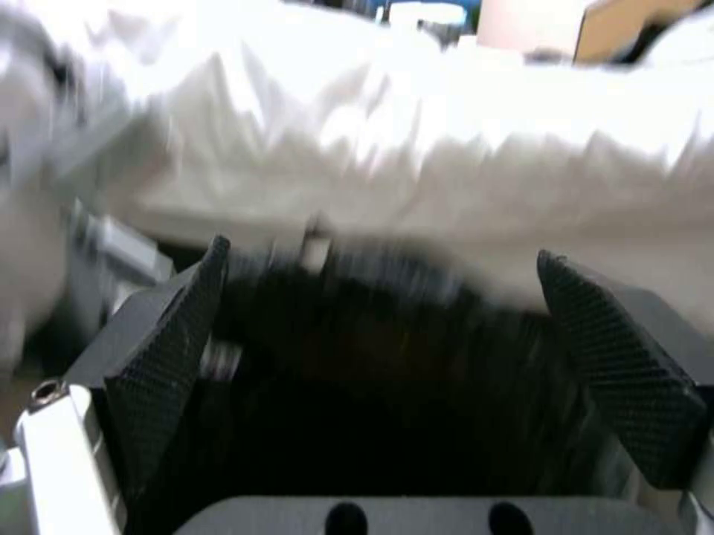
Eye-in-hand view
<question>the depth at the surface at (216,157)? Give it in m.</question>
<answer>around 0.396 m</answer>
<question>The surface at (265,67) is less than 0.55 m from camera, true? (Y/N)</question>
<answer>Y</answer>
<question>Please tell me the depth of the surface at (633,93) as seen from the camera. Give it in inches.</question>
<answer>around 16.3 in</answer>
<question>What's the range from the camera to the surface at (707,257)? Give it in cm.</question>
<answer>around 43.7 cm</answer>
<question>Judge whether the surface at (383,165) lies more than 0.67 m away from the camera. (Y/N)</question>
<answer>N</answer>
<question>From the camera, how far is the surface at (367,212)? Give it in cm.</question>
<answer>around 41.8 cm</answer>
